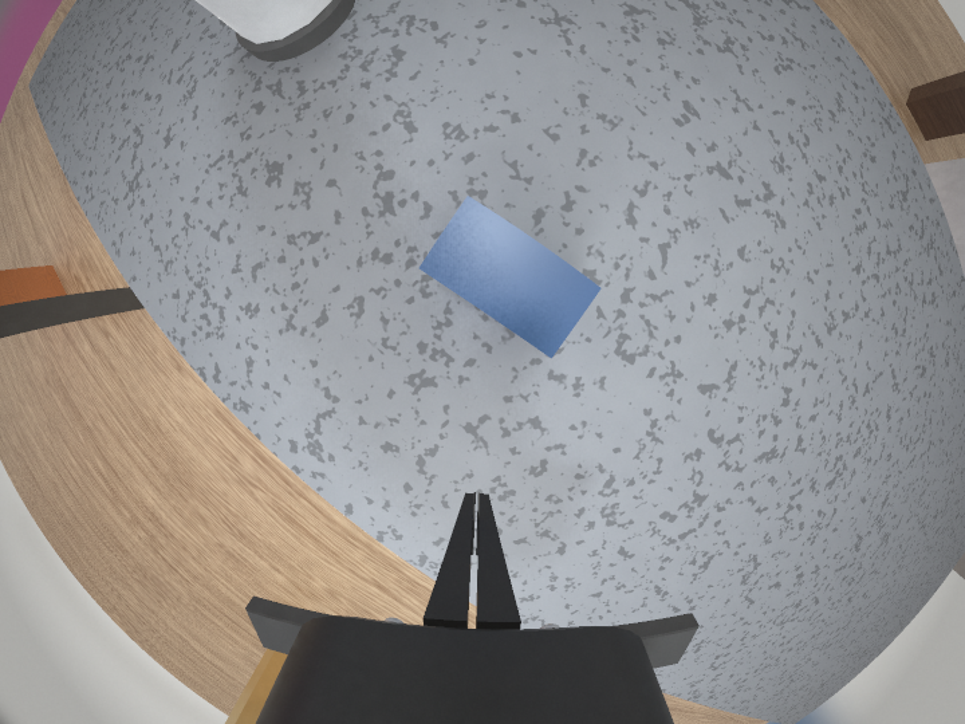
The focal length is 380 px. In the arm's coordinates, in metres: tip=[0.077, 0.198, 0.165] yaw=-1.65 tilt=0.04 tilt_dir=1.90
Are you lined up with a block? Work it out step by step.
Block: pixel (509, 276)
Spot straight below the gripper: (485, 425)
Gap right in the picture ≈ 0.009 m
Gap up in the picture ≈ 0.088 m
Picture right, in the arm's axes = (cos(yaw), sin(yaw)) = (cos(-1.65), sin(-1.65)) = (-0.079, -0.997)
Picture up, in the arm's axes = (-sin(yaw), cos(yaw)) = (0.997, -0.079)
Move = gap right * picture right + gap up * picture up = 0.009 * (-0.079, -0.997) + 0.088 * (0.997, -0.079) = (0.087, -0.016) m
Target = tip + move = (0.077, 0.198) + (0.087, -0.016) = (0.164, 0.182) m
Distance to move = sqrt(0.087^2 + (-0.016)^2) = 0.088 m
Lined up (within 0.02 m)? 0.088 >= 0.02, so no
